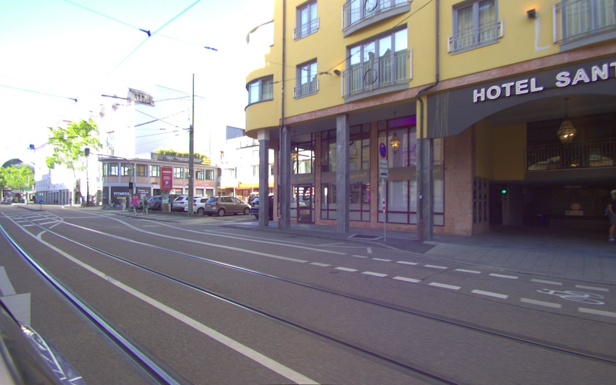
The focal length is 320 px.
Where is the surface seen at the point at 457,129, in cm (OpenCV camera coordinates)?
(496, -193, 1029)

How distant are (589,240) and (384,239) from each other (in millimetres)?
7096

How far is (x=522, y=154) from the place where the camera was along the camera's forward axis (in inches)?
588

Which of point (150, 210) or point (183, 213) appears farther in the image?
point (150, 210)

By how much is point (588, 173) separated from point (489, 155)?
361 centimetres

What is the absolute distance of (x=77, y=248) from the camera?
976 cm

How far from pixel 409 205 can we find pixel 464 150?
10.4 feet

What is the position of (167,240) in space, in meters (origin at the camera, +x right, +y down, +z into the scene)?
(-5.02, 1.77, 11.87)

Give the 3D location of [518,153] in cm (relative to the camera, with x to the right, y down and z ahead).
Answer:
(1013, -173, 1503)

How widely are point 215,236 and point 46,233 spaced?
763cm

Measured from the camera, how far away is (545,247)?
9.37 meters

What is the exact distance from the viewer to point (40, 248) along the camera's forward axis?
9656 millimetres

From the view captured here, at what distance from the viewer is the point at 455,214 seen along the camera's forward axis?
1297cm

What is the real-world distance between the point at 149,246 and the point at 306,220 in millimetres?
12888

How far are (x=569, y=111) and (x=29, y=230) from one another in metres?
24.4

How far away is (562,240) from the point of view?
11073 mm

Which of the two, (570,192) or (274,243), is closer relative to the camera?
(274,243)

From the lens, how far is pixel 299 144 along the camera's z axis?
18612 millimetres

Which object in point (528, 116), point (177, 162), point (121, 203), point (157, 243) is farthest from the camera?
point (177, 162)

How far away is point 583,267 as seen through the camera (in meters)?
7.14

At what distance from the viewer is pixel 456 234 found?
12938 millimetres

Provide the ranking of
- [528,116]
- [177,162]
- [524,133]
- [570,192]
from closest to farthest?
[528,116] < [524,133] < [570,192] < [177,162]

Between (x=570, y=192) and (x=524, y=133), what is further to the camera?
(x=570, y=192)
